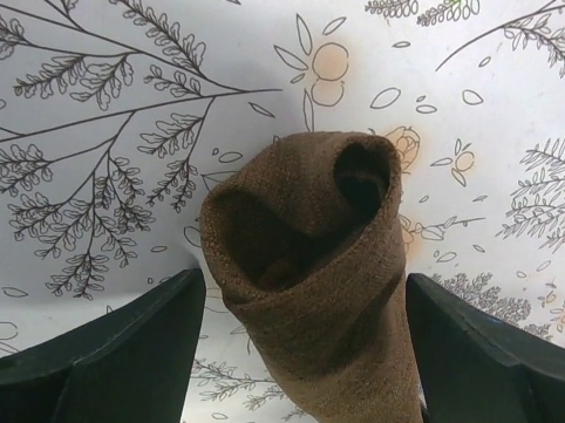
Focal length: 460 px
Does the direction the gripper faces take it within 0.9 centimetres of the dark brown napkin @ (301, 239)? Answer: Nope
